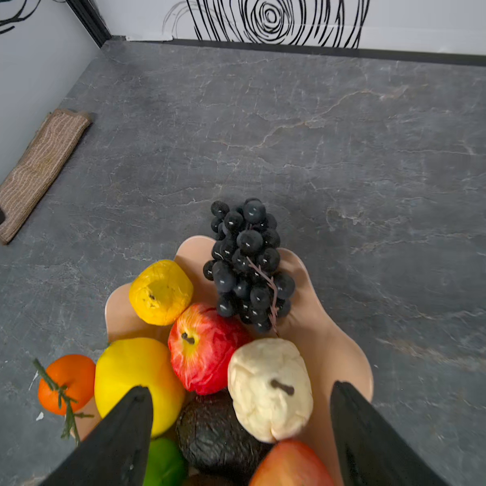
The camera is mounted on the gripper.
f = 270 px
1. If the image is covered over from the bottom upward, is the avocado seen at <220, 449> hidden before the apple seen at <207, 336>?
yes
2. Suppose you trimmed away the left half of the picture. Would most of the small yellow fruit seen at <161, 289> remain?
no
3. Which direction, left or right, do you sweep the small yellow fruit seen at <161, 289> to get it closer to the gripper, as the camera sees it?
right
